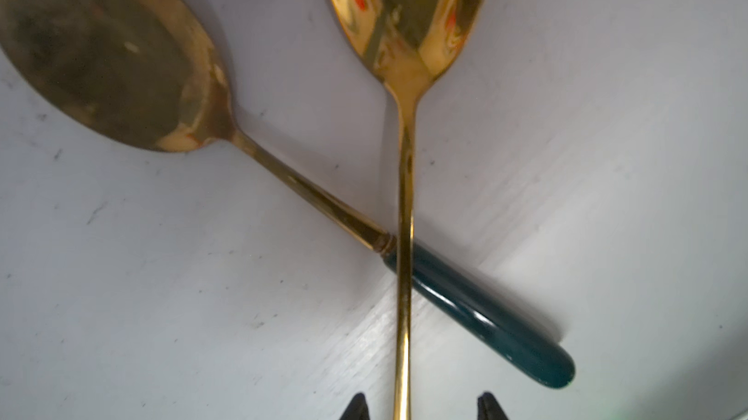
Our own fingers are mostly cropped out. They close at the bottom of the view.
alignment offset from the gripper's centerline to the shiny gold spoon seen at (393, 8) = 1 cm to the left / 10 cm up
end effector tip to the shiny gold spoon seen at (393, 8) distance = 10 cm
